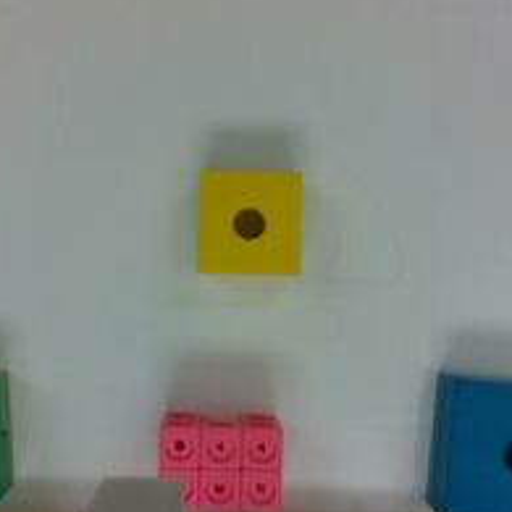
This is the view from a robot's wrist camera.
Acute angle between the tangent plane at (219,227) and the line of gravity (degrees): 87 deg
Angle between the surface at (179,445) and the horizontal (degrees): 4 deg
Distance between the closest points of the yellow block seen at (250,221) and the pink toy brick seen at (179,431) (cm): 7.3 centimetres
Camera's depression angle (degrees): 87 deg
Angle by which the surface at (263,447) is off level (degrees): 3 deg
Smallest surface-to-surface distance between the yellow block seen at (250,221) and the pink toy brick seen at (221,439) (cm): 7.2 centimetres
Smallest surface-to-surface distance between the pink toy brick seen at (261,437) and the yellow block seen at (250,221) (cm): 7.1 centimetres
